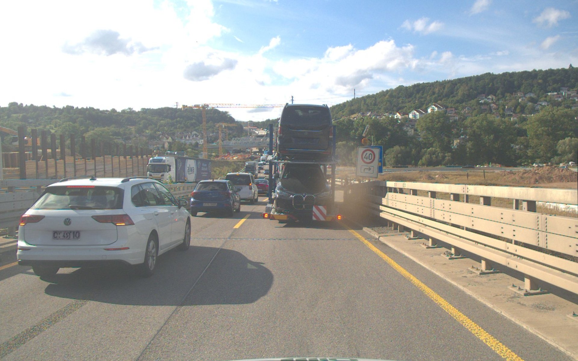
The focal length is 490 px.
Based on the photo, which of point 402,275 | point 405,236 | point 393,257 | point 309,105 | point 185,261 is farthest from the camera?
point 309,105

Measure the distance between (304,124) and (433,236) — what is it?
21.4 ft

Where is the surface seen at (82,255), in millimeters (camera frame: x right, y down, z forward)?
(-2712, 958, 6257)

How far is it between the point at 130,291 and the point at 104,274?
1.56ft

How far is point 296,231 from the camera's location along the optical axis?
1423 centimetres

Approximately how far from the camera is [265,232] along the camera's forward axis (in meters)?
13.7

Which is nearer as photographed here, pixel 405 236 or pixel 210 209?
pixel 405 236

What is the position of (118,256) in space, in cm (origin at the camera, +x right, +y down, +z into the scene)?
(-229, 98, 635)

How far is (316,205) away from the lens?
48.2ft

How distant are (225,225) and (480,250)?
30.9 ft

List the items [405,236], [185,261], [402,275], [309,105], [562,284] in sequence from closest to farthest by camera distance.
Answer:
[562,284] → [402,275] → [185,261] → [405,236] → [309,105]

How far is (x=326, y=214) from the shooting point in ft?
48.8

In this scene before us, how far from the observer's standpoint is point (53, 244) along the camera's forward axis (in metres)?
6.28

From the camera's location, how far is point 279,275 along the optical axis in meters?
7.63

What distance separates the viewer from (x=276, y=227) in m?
15.2

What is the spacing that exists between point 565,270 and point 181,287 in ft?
15.7

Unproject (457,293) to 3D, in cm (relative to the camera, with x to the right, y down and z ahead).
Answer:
(218, 148, 648)

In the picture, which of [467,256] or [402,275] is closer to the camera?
[402,275]

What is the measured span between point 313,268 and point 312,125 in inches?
309

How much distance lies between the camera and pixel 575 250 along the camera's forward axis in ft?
16.6

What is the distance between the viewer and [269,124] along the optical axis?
1830 centimetres

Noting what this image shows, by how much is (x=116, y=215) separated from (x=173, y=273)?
162cm
